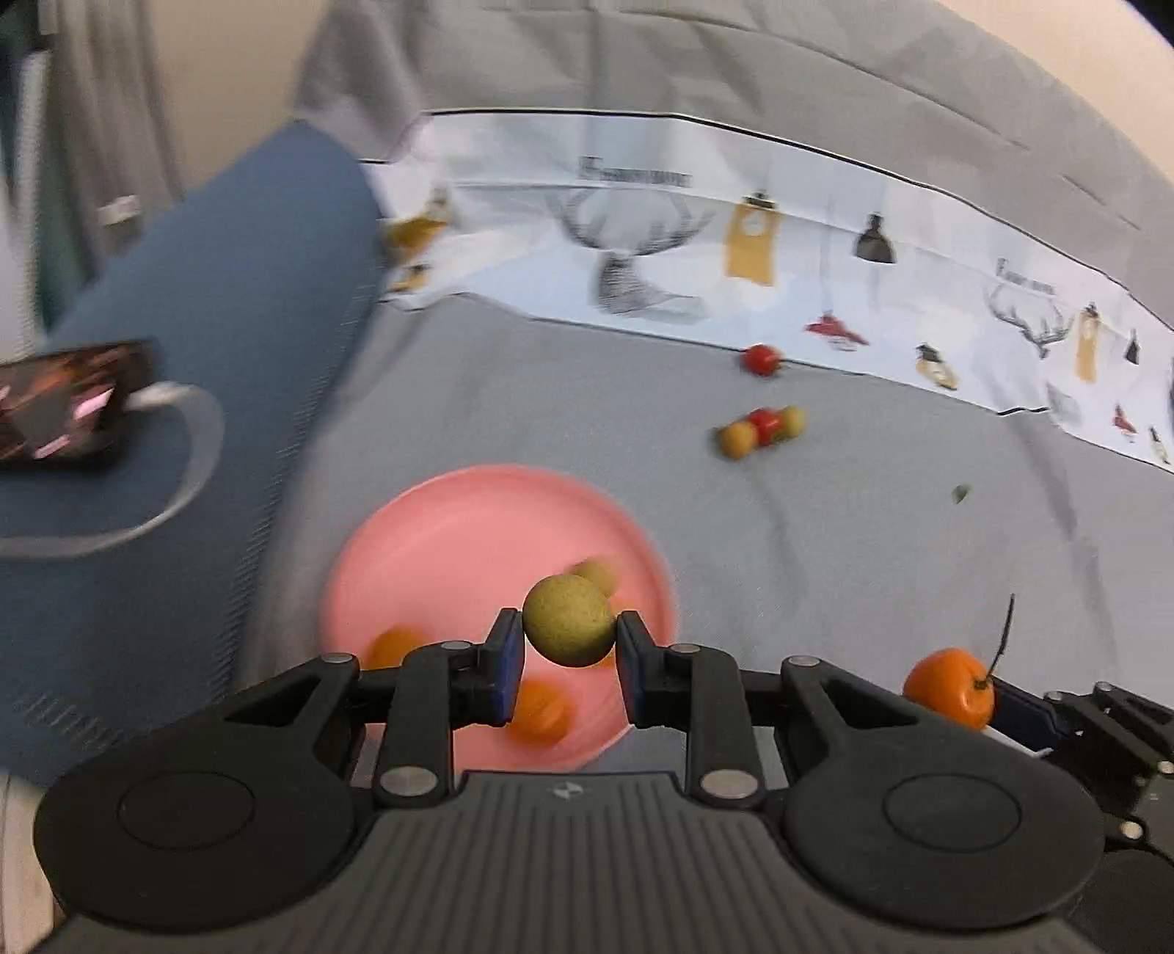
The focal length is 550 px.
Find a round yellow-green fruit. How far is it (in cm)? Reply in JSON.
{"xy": [569, 621], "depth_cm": 13.9}
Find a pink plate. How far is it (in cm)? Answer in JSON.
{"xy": [462, 544], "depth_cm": 34.1}
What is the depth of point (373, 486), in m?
0.35
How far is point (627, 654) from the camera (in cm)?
11.7
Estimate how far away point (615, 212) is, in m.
0.56
